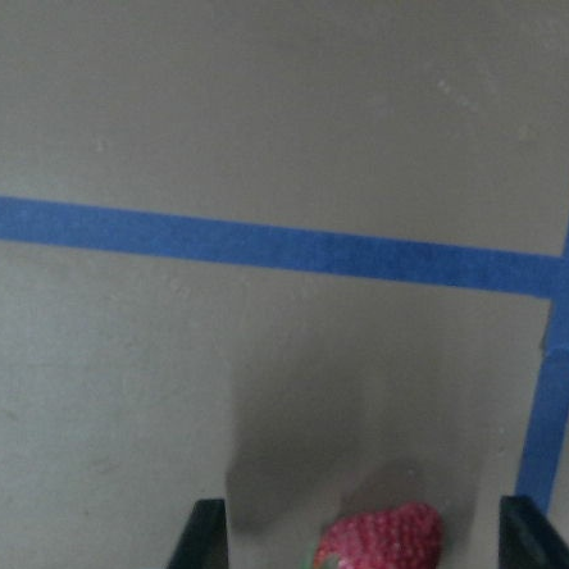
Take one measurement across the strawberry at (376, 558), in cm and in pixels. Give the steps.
Actual size: about 3.0 cm
Edges: (309, 558), (437, 558)
Size in pixels = 437 - 309 = 128 px
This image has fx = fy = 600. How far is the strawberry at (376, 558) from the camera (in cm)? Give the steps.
Depth = focal length * actual size / size in pixels = 600 * 3.0 / 128 = 14.1 cm
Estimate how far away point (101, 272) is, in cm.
14.0
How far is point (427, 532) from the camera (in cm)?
14.3
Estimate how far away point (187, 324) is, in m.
0.144
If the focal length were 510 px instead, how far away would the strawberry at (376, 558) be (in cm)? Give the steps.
Depth = focal length * actual size / size in pixels = 510 * 3.0 / 128 = 12.0 cm
